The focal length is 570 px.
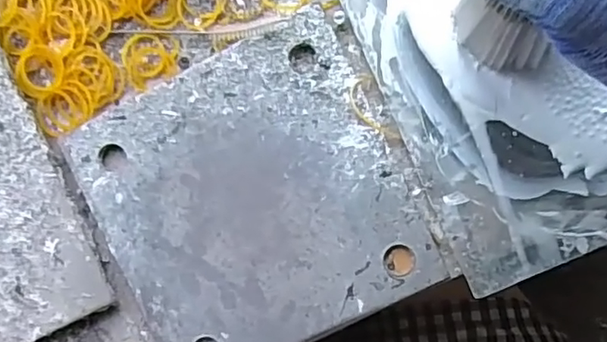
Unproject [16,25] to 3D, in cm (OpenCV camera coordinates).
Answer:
(-18.2, -9.0, 40.2)

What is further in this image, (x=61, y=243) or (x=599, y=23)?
(x=61, y=243)

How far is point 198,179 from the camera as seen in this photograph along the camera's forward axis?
14.96 inches

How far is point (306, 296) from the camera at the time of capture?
1.189 ft

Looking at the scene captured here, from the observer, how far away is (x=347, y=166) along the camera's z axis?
1.195 feet

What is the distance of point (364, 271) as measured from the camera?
0.357 m

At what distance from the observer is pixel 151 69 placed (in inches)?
15.47

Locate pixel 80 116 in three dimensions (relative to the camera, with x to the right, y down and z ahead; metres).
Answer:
(-0.143, -0.033, 0.393)

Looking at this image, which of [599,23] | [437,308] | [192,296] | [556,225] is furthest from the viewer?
[437,308]

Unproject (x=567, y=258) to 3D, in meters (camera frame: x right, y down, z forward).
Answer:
(0.165, 0.054, 0.338)

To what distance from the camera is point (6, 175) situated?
15.37 inches

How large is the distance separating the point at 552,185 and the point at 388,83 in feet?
0.395

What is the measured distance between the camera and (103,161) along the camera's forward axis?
392 mm

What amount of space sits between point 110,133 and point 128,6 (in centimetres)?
8.1

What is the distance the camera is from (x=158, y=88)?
387mm

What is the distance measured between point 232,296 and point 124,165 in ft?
0.362

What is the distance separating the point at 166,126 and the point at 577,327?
87.7 centimetres

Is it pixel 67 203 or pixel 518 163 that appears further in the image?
pixel 67 203

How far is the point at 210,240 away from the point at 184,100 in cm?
9.0

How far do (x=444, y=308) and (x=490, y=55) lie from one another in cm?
20.8

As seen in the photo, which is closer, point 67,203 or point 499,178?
point 499,178

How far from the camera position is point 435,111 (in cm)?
35.9

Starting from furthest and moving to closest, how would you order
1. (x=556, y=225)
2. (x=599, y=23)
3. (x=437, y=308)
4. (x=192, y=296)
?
(x=437, y=308)
(x=192, y=296)
(x=556, y=225)
(x=599, y=23)
